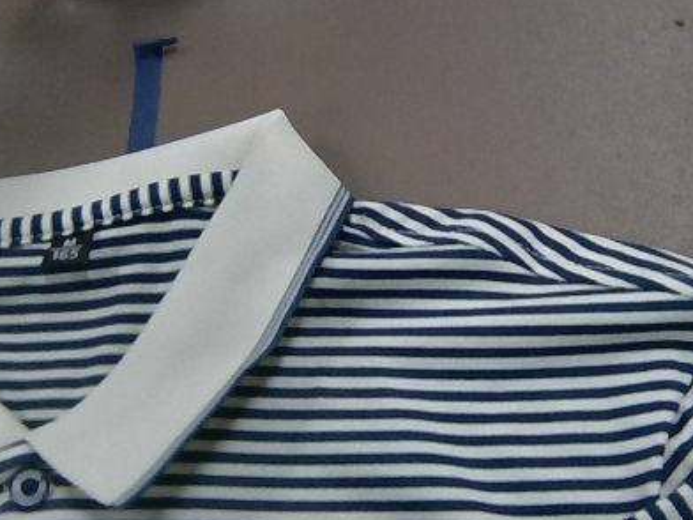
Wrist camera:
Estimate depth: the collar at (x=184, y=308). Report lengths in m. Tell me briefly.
The collar at (x=184, y=308) sits about 0.247 m away.
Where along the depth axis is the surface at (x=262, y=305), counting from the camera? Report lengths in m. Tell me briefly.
It's about 0.240 m away.
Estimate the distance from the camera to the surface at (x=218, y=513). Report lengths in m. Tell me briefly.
0.225 m, roughly.
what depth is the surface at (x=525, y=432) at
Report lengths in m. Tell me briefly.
It's roughly 0.219 m from the lens.
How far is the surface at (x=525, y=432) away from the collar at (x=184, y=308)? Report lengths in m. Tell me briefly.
Roughly 0.106 m in a straight line.
